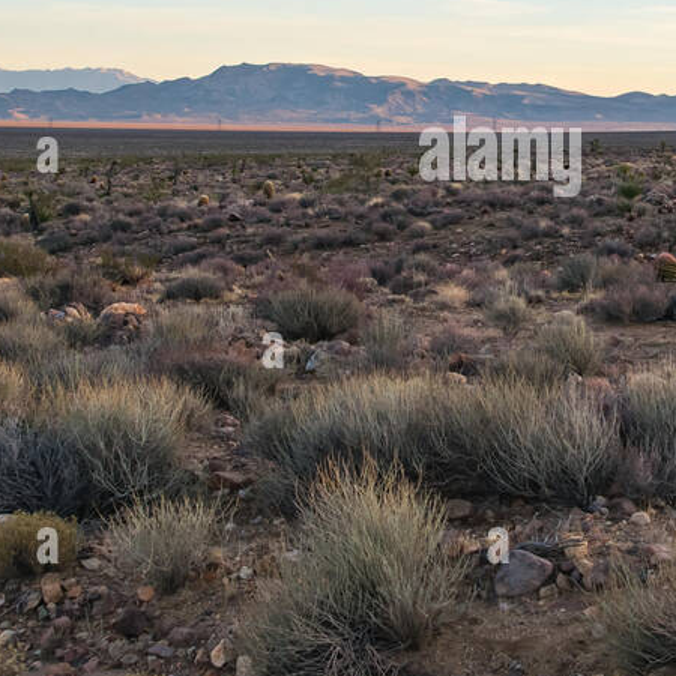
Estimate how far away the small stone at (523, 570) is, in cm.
543.0
